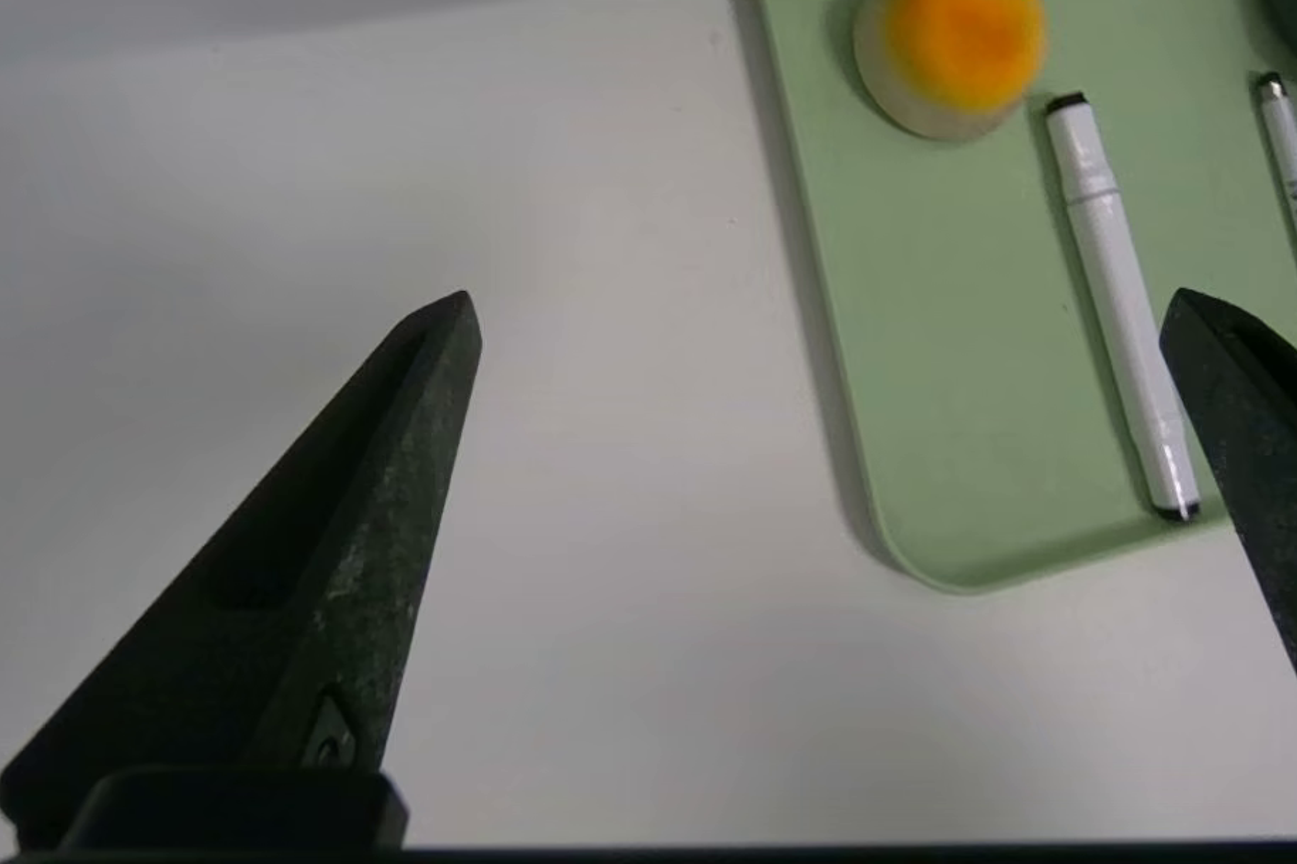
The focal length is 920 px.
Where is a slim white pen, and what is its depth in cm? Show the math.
Position in the image: (1093, 195)
Edges: (1063, 98), (1184, 521)
Size in the image = √((1184 - 1063)² + (521 - 98)²) = 440 px
Real size ≈ 15.5 cm
Distance = focal length · real size / size in the image = 920 · 15.5 / 440 = 32.4 cm
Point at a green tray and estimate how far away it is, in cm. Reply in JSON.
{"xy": [992, 440], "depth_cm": 31.9}
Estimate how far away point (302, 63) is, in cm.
28.9
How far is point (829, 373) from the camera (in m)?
0.312
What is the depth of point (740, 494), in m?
0.305
